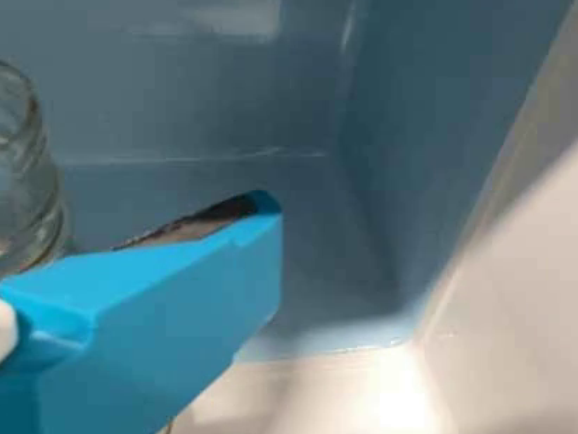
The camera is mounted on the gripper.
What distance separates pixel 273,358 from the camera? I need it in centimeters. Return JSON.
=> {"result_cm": 24.5}
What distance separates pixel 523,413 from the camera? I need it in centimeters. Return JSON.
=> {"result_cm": 19.9}
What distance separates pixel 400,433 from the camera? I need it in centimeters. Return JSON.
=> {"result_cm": 23.1}
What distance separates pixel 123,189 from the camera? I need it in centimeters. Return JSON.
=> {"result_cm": 29.1}
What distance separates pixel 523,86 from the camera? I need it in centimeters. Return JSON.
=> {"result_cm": 17.6}
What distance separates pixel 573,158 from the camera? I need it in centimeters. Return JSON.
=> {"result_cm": 16.3}
